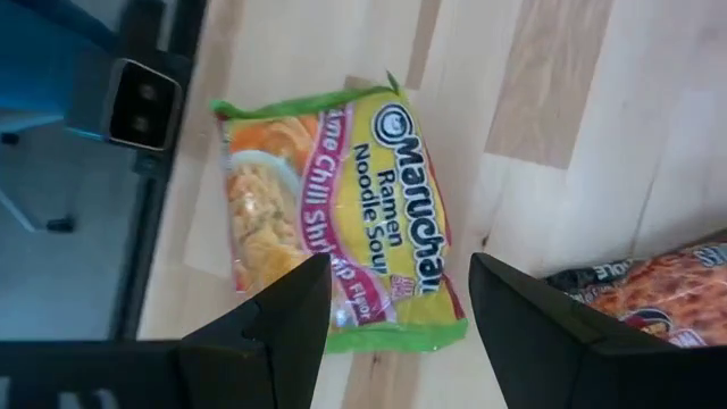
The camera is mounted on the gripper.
Please report the distance between the lens and the spot at pixel (x=479, y=213). Use millimeters. Number only. Answer: 207
Please report the distance between the lens and the spot at pixel (x=442, y=115). Use millimeters. Number only. Answer: 209
Please report the distance between the lens and the spot at pixel (x=417, y=250). Use millimeters. Number only. Answer: 172
